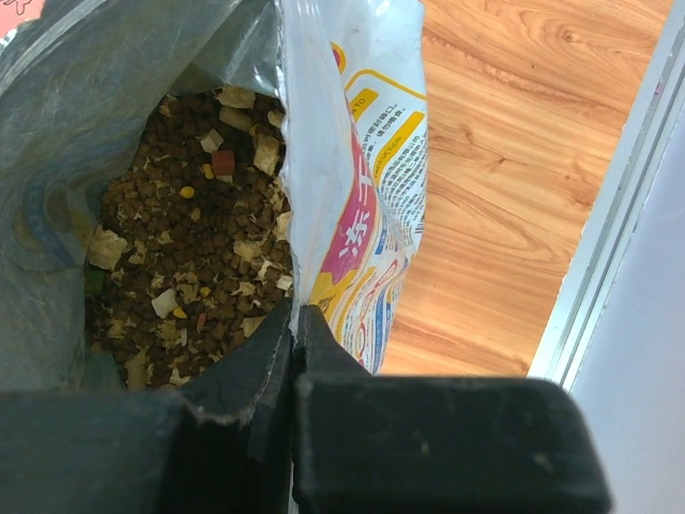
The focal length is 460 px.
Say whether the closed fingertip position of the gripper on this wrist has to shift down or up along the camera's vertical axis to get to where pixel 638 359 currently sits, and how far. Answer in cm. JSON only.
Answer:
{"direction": "down", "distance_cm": 8.3}

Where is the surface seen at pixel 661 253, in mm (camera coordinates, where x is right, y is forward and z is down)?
(314, 467, -4)

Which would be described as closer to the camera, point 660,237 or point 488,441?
point 488,441

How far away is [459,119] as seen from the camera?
412mm

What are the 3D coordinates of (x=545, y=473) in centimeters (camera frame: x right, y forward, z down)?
(1.3, 3.1, 1.4)

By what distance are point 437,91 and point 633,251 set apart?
281 millimetres

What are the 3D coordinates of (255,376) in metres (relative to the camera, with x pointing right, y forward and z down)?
(-0.016, 0.085, 0.022)

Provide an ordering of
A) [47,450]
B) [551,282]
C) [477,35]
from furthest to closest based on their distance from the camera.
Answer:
[551,282] > [477,35] > [47,450]

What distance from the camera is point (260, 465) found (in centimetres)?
6.2

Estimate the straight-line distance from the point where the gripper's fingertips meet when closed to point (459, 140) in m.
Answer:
0.315

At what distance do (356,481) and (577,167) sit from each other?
472 millimetres

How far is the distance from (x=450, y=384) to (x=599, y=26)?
49.7 cm

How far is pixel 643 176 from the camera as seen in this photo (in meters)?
0.482

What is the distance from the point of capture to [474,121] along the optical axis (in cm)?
41.5

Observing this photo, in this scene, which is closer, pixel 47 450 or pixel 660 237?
pixel 47 450

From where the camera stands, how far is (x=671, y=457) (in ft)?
1.319

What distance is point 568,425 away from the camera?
3.3 cm

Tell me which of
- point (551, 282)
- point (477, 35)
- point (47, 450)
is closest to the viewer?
point (47, 450)

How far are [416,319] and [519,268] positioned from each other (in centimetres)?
10.9

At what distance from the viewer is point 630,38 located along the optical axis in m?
0.428

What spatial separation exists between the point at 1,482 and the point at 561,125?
0.477 m

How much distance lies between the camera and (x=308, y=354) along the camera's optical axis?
0.097 meters

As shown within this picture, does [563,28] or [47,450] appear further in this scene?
[563,28]

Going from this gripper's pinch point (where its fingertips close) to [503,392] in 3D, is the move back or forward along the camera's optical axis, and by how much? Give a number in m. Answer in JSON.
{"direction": "back", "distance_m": 0.114}

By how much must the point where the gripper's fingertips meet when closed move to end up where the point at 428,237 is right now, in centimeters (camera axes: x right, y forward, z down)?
(9.2, 27.3, -3.5)

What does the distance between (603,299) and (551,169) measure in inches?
6.79

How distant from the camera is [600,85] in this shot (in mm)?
430
